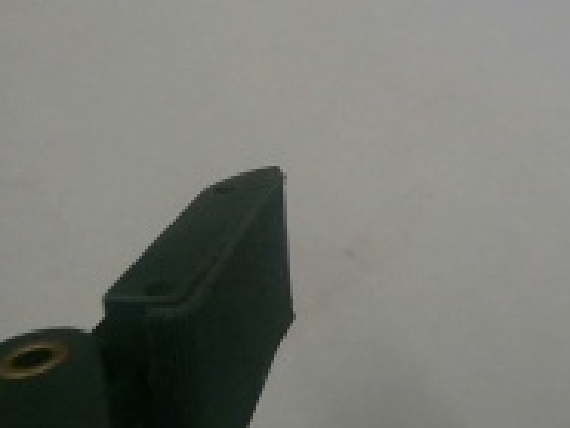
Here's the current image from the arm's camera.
the surface at (386, 371) vs the surface at (321, 241) farther: The surface at (321, 241).
farther target (the surface at (198, 352), the surface at (285, 63)): The surface at (285, 63).
the surface at (60, 72) z-depth: 25 cm.
camera-to-surface at (78, 115) distance: 23 cm.
depth reading for the surface at (23, 118): 23 cm.
straight-line distance the surface at (60, 72) to the surface at (198, 352): 20 cm.
